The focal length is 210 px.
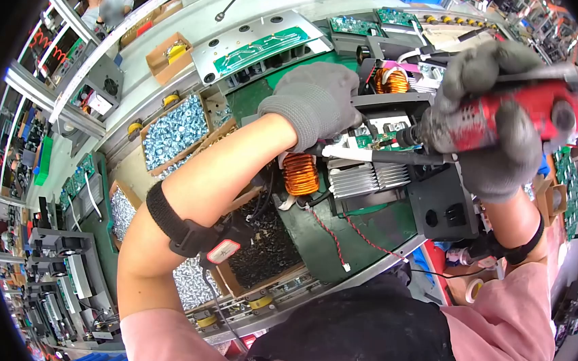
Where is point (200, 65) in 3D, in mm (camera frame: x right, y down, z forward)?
(-196, -251, 377)

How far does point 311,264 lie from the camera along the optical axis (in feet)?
1.10

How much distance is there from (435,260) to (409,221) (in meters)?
0.71

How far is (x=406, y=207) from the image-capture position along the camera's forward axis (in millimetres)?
345

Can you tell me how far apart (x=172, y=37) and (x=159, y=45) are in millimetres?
51

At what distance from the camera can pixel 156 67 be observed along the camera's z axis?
0.47 meters

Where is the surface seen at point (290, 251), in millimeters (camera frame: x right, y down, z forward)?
(2, 146, 410)

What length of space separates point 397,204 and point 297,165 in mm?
209

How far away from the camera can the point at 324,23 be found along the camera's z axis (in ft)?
1.54

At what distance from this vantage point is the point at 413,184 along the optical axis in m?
0.35

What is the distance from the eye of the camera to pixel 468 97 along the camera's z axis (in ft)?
0.29

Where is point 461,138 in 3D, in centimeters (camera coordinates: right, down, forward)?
(11.4, -3.0, 10.2)

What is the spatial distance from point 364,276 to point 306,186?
0.20 metres

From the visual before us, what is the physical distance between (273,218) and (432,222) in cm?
31.4

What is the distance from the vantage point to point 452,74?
82mm

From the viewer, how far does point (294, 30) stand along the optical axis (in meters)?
0.38

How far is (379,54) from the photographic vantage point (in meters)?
0.26
